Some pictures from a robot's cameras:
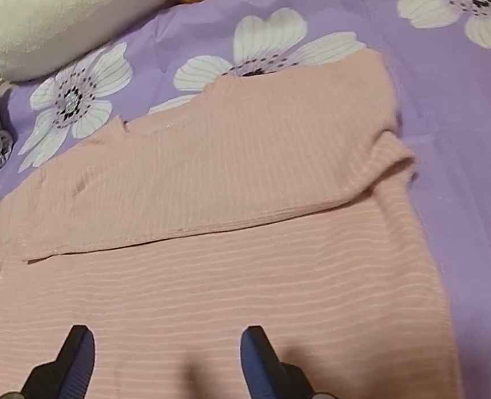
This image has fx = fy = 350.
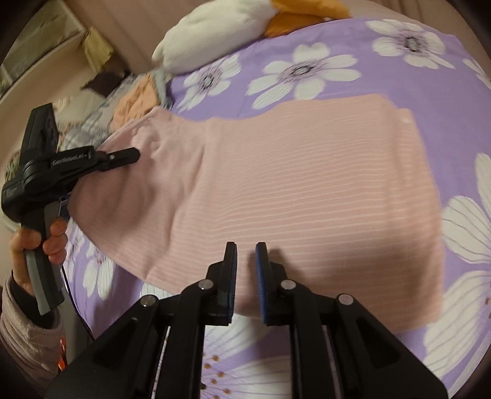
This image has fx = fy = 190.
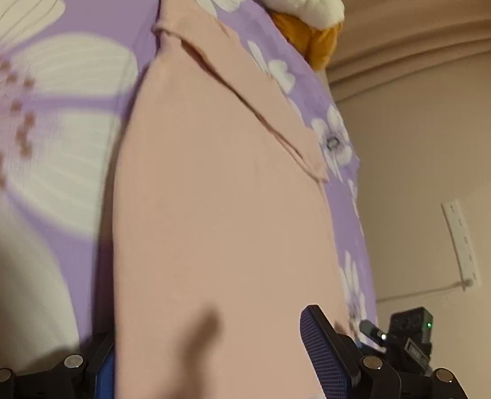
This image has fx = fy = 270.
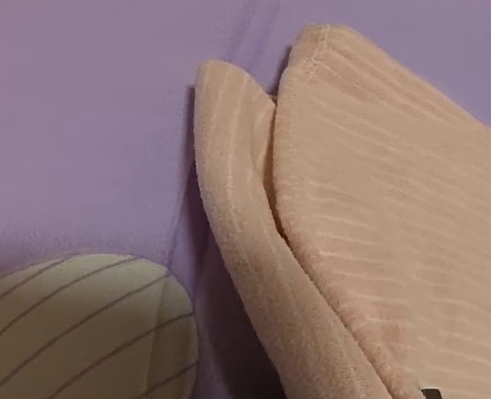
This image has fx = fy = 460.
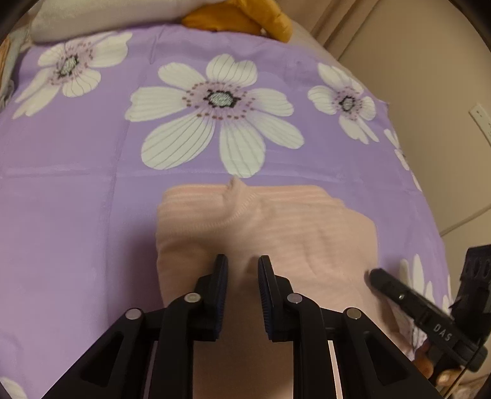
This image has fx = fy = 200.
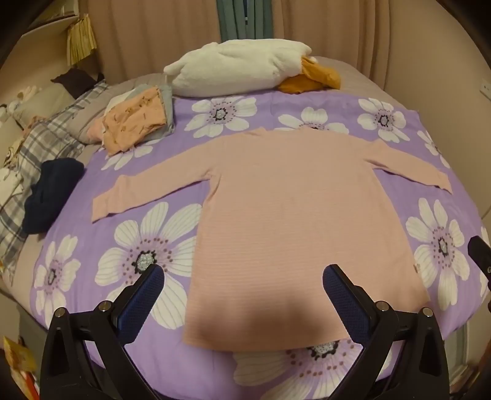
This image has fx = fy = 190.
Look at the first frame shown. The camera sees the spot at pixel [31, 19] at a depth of 40.7cm.
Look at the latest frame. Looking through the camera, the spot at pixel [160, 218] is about 34.8cm away.
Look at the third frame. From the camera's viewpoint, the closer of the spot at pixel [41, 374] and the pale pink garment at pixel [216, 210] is the spot at pixel [41, 374].
